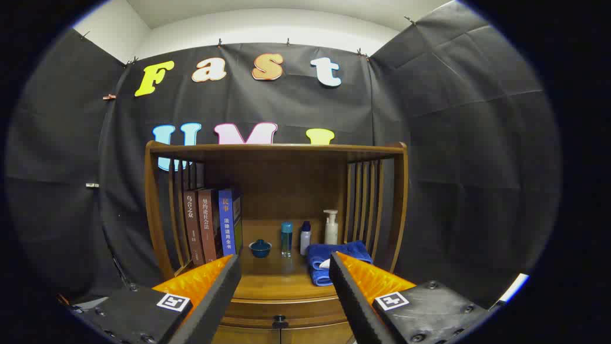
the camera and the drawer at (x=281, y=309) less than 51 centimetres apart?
yes

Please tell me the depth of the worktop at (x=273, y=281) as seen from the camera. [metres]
About 0.420 metres from the camera.

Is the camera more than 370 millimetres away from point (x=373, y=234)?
yes

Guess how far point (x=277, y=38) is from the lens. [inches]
Roughly 43.1 inches.

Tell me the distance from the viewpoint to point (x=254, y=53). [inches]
The camera is 40.6 inches from point (x=254, y=53).

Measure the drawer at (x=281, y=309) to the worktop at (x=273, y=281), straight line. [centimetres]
About 10.5 centimetres.

